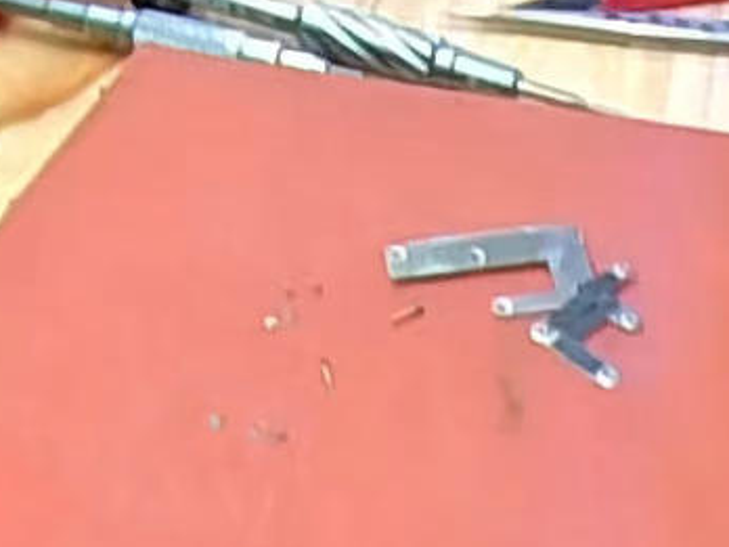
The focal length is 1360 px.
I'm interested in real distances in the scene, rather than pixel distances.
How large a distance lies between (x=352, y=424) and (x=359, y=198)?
2.29 inches

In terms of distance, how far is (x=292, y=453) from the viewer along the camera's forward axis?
219 millimetres

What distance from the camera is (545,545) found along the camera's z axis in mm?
201

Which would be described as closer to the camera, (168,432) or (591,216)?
(168,432)

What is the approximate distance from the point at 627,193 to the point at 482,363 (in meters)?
0.054

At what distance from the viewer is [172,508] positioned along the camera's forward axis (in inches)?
8.38

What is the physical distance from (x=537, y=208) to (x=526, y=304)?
28 mm

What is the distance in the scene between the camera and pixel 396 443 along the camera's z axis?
8.56 inches

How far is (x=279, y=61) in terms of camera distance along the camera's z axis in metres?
0.306

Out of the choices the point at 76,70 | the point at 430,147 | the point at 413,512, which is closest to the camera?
the point at 413,512

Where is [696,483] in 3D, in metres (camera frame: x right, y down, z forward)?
(0.052, 0.033, 0.208)

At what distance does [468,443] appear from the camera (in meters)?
0.217

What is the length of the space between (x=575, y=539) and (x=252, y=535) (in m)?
0.049

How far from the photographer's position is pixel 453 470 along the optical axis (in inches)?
8.38

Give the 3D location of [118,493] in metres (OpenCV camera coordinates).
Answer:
(-0.038, 0.034, 0.215)

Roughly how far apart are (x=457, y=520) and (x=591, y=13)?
156mm

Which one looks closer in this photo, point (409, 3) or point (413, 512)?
point (413, 512)

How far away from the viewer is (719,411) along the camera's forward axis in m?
0.220

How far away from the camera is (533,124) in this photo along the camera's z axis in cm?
28.7

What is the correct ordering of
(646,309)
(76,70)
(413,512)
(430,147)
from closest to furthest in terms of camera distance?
1. (413,512)
2. (646,309)
3. (430,147)
4. (76,70)

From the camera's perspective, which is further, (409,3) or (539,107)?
(409,3)

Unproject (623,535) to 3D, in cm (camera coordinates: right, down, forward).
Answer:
(3.9, 3.9, 20.2)

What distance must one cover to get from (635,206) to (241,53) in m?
0.100
